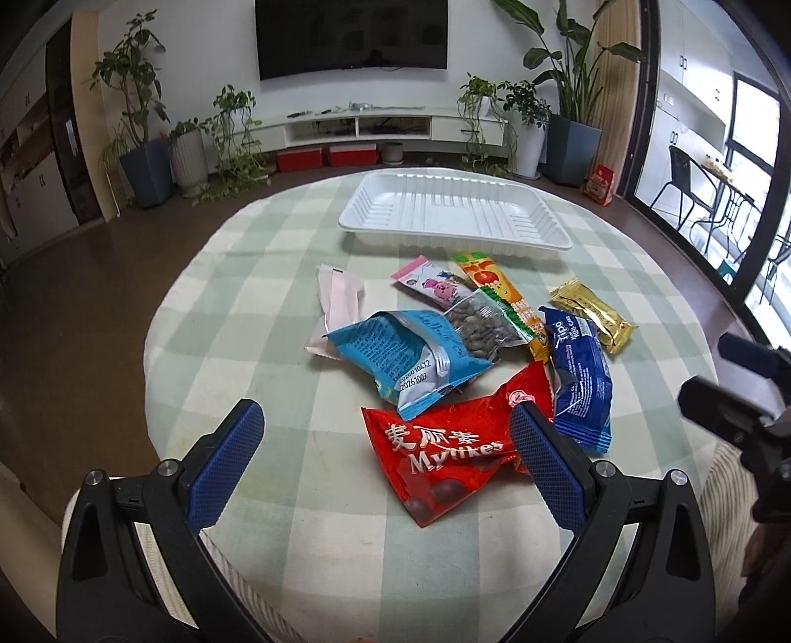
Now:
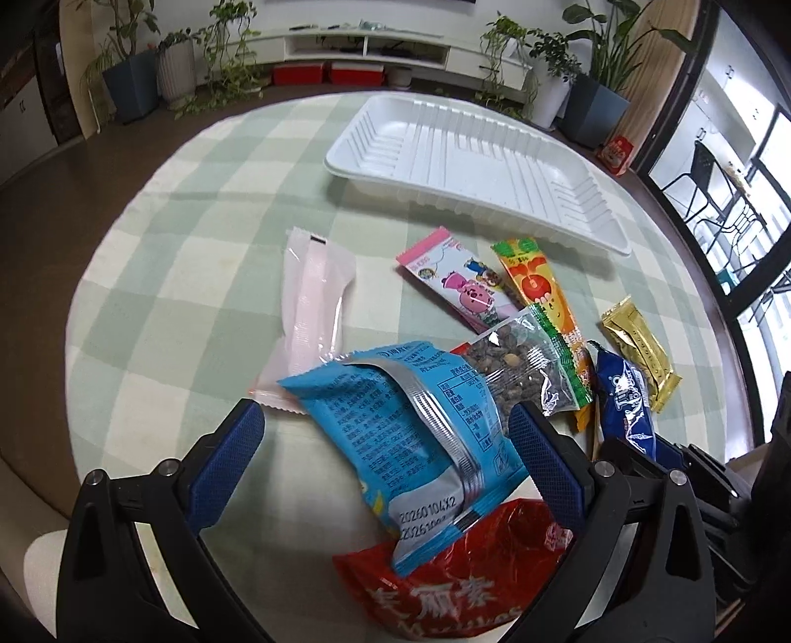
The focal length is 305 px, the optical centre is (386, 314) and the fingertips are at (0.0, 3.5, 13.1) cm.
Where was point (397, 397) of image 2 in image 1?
[392, 326]
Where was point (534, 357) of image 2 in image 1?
[484, 312]
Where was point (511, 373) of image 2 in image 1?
[471, 325]
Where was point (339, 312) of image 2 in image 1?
[356, 305]
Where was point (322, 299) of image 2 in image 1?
[345, 298]
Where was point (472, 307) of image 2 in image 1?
[443, 296]
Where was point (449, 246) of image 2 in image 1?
[426, 266]
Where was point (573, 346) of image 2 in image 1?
[520, 309]
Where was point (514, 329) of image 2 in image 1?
[471, 302]
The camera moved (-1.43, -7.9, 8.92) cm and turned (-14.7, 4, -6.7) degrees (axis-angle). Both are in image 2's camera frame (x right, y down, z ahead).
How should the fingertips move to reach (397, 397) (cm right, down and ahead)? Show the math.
In image 1: (392, 326)
Lens distortion: small
Without the rotation = (392, 326) rotated by (14.7, -4, 6.7) degrees = (374, 246)
Shift in y = 246 − 397 = -151 px
Pixels from centre = 246 − 314 = -68 px
Depth = (focal length × move down − pixels from centre × move ahead) / shift = (305 × (-7.9) − (-68) × 8.92) / (-151) = (-2409.5 − (-606.56)) / (-151) = -1802.94 / (-151) = 11.9 cm
Right of the camera = (x − centre x) × depth / focal length = (397 − 386) × 11.9 / 305 = 0.4 cm
Down from the camera = (y − centre y) × depth / focal length = (397 − 314) × 11.9 / 305 = 3.2 cm
From the fingertips = (right, down, depth) − fingertips = (0.4, 3.2, 11.9) − (0.0, 3.5, 13.1) = (0.4, -0.3, -1.2) cm
Between the fingers? yes
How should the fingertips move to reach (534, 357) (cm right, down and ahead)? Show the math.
In image 1: (484, 312)
Lens distortion: small
Without the rotation = (484, 312) rotated by (14.7, -4, 6.7) degrees = (468, 243)
Shift in y = 243 − 357 = -114 px
Pixels from centre = 243 − 314 = -71 px
Depth = (focal length × move down − pixels from centre × move ahead) / shift = (305 × (-7.9) − (-71) × 8.92) / (-114) = (-2409.5 − (-633.32)) / (-114) = -1776.18 / (-114) = 15.6 cm
Right of the camera ≈ 8.3 cm
Down from the camera ≈ 2.4 cm
From the fingertips = (right, down, depth) − fingertips = (8.3, 2.4, 15.6) − (0.0, 3.5, 13.1) = (8.3, -1.1, 2.5) cm
Between the fingers? no
